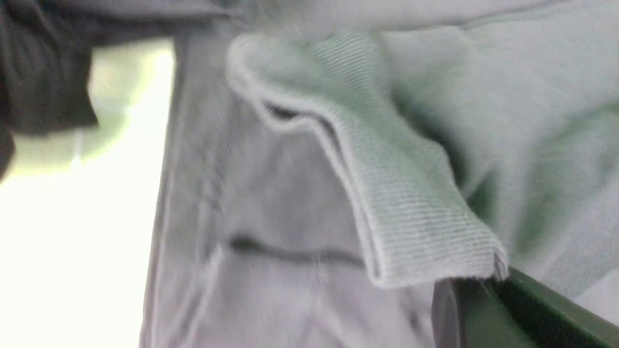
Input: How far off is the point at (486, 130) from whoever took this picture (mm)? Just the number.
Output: 200
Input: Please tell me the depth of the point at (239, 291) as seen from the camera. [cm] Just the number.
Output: 19.2
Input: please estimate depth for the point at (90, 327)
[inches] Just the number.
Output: 7.2
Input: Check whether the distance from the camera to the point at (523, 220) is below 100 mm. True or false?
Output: False.
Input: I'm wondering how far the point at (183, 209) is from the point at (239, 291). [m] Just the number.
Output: 0.044
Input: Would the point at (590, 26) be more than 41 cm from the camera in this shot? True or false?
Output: False.
